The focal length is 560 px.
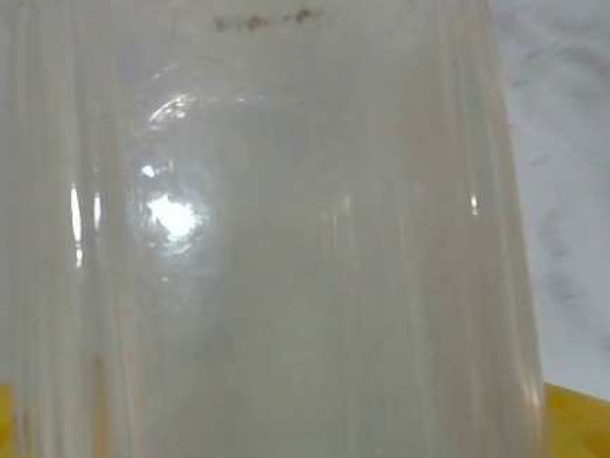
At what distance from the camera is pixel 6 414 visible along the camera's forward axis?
0.069 metres

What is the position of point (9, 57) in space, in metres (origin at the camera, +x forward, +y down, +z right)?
(0.163, -0.051, -0.089)

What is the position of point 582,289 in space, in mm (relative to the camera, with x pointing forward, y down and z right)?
(232, 25, 114)

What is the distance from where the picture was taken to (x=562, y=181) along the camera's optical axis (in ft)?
0.804

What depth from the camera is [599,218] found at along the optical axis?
0.248 meters

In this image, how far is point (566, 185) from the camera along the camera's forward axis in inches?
9.68

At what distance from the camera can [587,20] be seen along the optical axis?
0.286 m

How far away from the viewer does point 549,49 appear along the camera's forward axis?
26.7cm

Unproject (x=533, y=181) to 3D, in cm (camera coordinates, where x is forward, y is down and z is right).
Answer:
(23.8, -2.0, 9.7)

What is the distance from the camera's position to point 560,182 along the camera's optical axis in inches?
9.63

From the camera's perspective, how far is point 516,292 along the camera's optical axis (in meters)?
0.214

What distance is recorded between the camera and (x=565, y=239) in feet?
0.775
